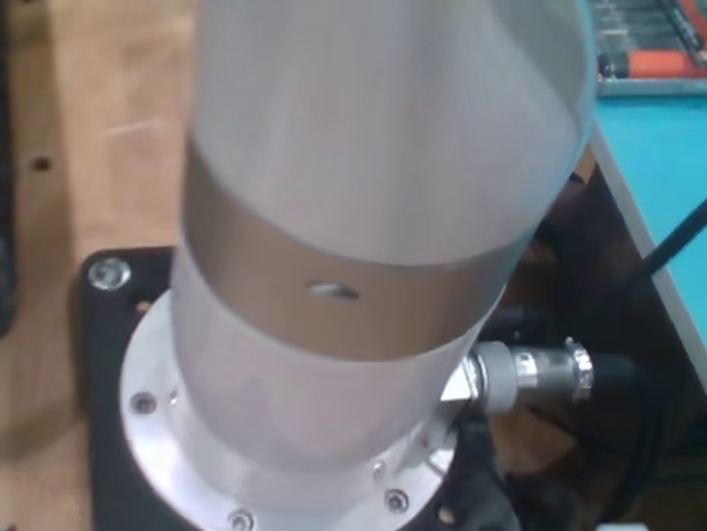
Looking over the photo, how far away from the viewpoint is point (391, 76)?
0.547 feet

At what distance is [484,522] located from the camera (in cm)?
34.3

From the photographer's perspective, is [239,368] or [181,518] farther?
[181,518]

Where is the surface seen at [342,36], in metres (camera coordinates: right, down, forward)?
(-0.002, -0.038, 0.163)

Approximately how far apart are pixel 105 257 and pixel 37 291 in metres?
0.028

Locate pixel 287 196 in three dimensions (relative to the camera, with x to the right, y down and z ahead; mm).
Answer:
(-13, -14, 194)

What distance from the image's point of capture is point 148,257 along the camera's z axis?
38.0 centimetres

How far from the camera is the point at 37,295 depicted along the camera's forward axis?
14.42 inches

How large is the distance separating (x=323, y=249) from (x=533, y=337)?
0.205m

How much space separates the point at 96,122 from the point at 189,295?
193 millimetres

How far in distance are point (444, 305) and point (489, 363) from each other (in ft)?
0.390

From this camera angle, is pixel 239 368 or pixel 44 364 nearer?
pixel 239 368

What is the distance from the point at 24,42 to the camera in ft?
1.442

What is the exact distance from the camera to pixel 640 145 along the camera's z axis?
882 millimetres

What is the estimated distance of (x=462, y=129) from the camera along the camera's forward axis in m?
0.176

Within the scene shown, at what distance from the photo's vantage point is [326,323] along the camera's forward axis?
0.737 ft

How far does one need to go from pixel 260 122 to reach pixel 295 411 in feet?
0.341

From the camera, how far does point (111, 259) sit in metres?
0.375

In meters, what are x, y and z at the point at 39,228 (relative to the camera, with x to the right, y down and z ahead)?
(-0.124, -0.015, 0.385)

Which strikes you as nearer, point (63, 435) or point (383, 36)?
point (383, 36)

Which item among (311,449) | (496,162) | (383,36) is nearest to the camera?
(383,36)

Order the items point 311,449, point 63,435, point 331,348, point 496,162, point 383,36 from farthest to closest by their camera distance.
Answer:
1. point 63,435
2. point 311,449
3. point 331,348
4. point 496,162
5. point 383,36

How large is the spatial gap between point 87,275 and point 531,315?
17.3 centimetres
